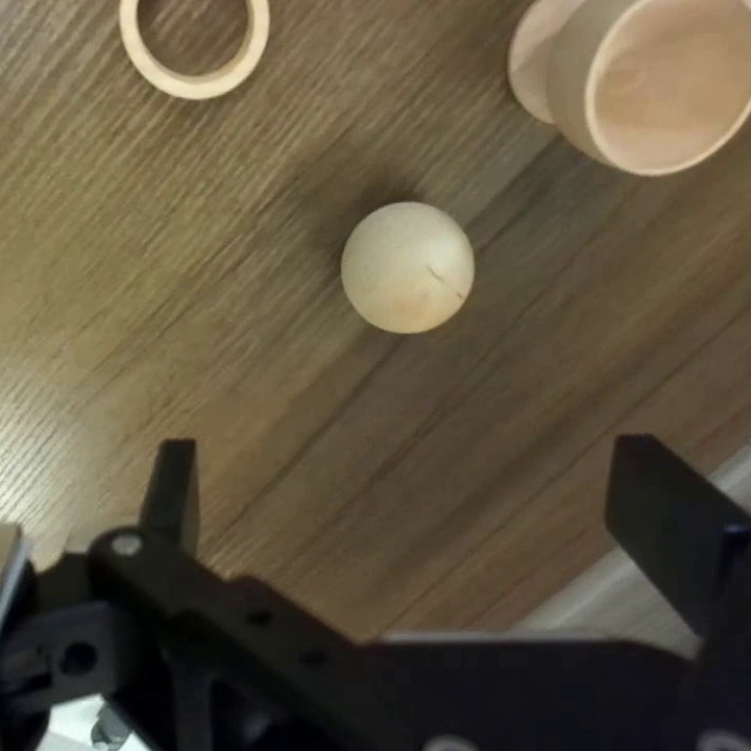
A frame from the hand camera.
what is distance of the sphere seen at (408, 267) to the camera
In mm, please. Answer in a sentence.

Seen from the camera, the sphere seen at (408, 267) lies at a depth of 228 mm.

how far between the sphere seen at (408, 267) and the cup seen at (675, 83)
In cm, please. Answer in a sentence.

The 3D distance between the sphere seen at (408, 267) and the cup seen at (675, 83) comes to 8.3 cm.

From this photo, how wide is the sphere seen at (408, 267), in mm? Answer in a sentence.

To grasp the sphere seen at (408, 267), the gripper must open about 40 mm.

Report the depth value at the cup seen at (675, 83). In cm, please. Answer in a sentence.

The cup seen at (675, 83) has a depth from the camera of 19.8 cm.

